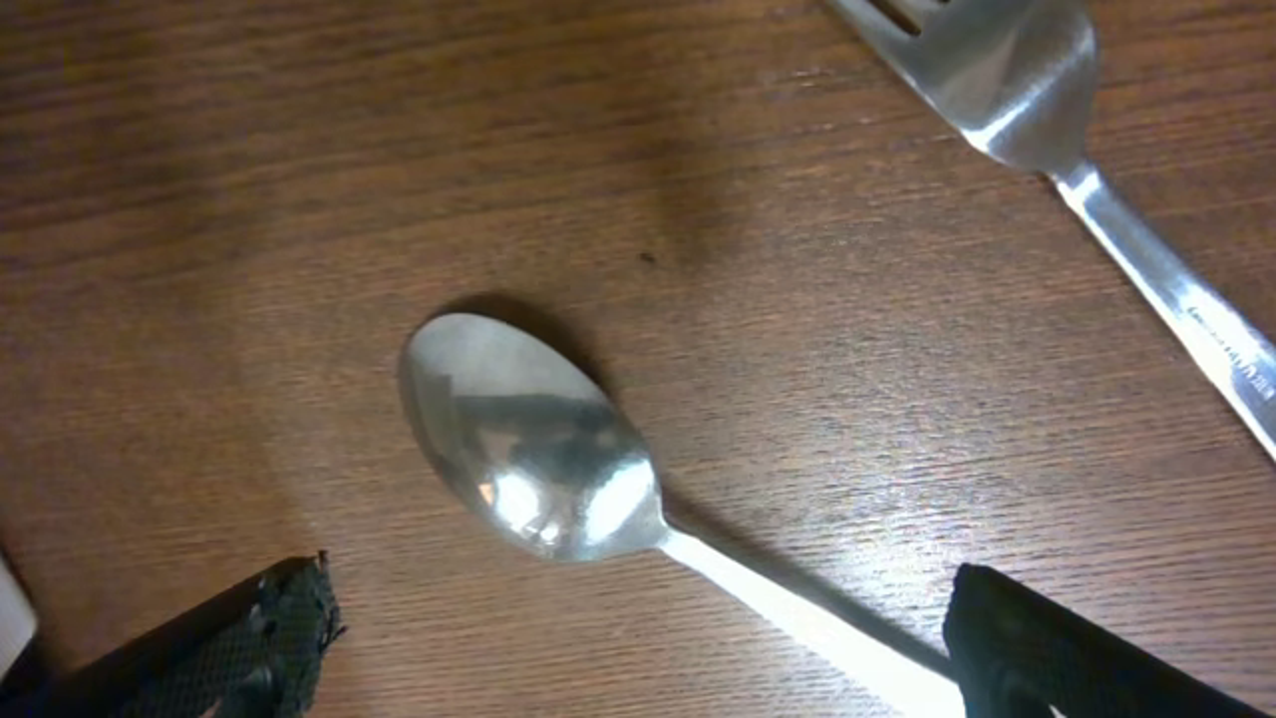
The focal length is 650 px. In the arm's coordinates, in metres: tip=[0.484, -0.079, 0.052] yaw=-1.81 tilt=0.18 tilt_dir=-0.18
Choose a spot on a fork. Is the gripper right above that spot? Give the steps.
Fork: pixel (993, 58)
Spot straight below the gripper: (635, 457)
Gap right in the picture ~ 0.068 m
Gap up in the picture ~ 0.083 m
Picture right, in the arm's axes = (cos(yaw), sin(yaw)) = (cos(-1.81), sin(-1.81)) = (-0.237, -0.972)
Picture up, in the arm's axes = (-sin(yaw), cos(yaw)) = (0.972, -0.237)
Move = gap right * picture right + gap up * picture up = 0.068 * (-0.237, -0.972) + 0.083 * (0.972, -0.237) = (0.065, -0.086) m
New position = tip + move = (0.484, -0.079) + (0.065, -0.086) = (0.549, -0.165) m
Length of the move = sqrt(0.065**2 + (-0.086)**2) = 0.108 m
Lined up (within 0.02 m)? 0.108 >= 0.02, so no
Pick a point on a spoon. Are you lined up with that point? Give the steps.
Spoon: pixel (533, 449)
Spot straight below the gripper: (635, 457)
Gap right in the picture ~ -0.023 m
Gap up in the picture ~ 0.002 m
Picture right, in the arm's axes = (cos(yaw), sin(yaw)) = (cos(-1.81), sin(-1.81)) = (-0.237, -0.972)
Picture up, in the arm's axes = (-sin(yaw), cos(yaw)) = (0.972, -0.237)
Move = gap right * picture right + gap up * picture up = -0.023 * (-0.237, -0.972) + 0.002 * (0.972, -0.237) = (0.007, 0.022) m
New position = tip + move = (0.484, -0.079) + (0.007, 0.022) = (0.491, -0.057) m
Length of the move = sqrt(0.007**2 + 0.022**2) = 0.023 m
Lined up (within 0.02 m)? 0.023 >= 0.02, so no
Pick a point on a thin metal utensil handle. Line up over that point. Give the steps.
Thin metal utensil handle: pixel (1233, 356)
Spot straight below the gripper: (635, 457)
Gap right in the picture ~ 0.133 m
Gap up in the picture ~ 0.023 m
Picture right, in the arm's axes = (cos(yaw), sin(yaw)) = (cos(-1.81), sin(-1.81)) = (-0.237, -0.972)
Picture up, in the arm's axes = (-sin(yaw), cos(yaw)) = (0.972, -0.237)
Move = gap right * picture right + gap up * picture up = 0.133 * (-0.237, -0.972) + 0.023 * (0.972, -0.237) = (-0.009, -0.135) m
New position = tip + move = (0.484, -0.079) + (-0.009, -0.135) = (0.475, -0.214) m
Length of the move = sqrt((-0.009)**2 + (-0.135)**2) = 0.135 m
Already lined up (within 0.02 m)? 0.135 >= 0.02, so no
